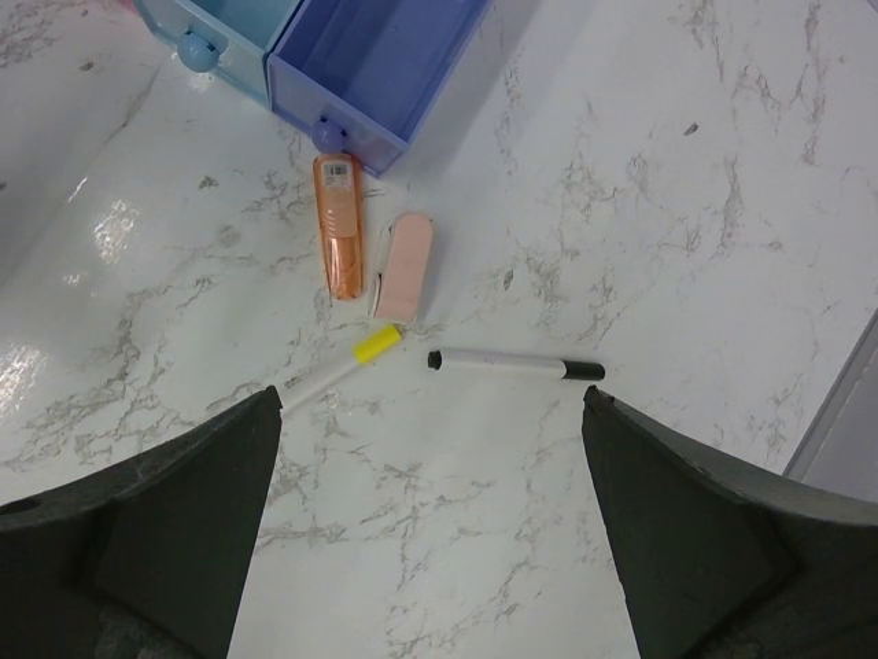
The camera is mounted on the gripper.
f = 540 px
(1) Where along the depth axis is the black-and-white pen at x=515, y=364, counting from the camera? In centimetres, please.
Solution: approx. 35.0 cm
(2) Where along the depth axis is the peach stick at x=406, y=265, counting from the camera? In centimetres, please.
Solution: approx. 30.0 cm
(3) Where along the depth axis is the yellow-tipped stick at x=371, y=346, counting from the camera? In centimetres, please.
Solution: approx. 32.5 cm
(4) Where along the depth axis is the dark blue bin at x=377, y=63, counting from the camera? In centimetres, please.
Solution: approx. 32.0 cm
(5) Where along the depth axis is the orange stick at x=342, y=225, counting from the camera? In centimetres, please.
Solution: approx. 31.3 cm
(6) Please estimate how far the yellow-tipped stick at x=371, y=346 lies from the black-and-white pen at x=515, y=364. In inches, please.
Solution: approx. 3.7 in
